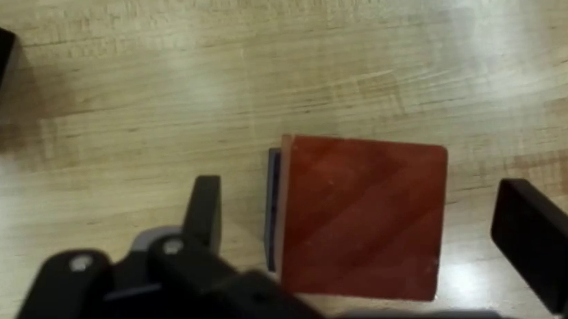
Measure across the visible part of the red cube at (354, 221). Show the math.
True size ≈ 5.0 cm
Opposite edges: (349, 296), (360, 139)
Apparent size = √((360 − 349)² + (296 − 139)²) = 157 px
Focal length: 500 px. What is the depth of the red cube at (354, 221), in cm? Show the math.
Depth = focal length × true size / apparent size = 500 × 5.0 / 157 = 15.9 cm
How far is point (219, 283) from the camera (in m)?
0.095
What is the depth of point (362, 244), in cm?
16.0
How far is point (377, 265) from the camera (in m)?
0.160
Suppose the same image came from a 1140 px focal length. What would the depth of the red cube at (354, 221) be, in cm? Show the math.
Depth = focal length × true size / apparent size = 1140 × 5.0 / 157 = 36.3 cm
